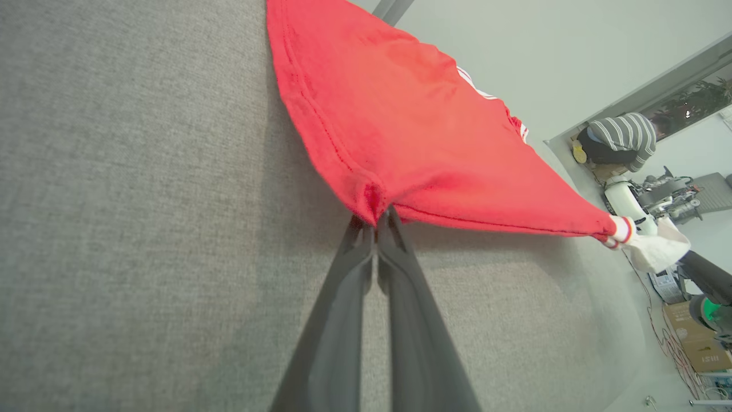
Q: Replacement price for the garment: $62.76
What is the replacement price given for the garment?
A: $62.76
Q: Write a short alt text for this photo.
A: A gripper holds the edge of a red garment over a grey surface, with a cluttered room in the background.
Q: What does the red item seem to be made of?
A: It seems to be made of soft, stitched fabric.
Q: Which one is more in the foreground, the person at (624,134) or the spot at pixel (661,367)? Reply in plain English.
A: The closer one is the spot at pixel (661,367).
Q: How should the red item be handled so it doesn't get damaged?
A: Grip it gently by the edge and lift it slowly so the fabric doesn't stretch or snag.
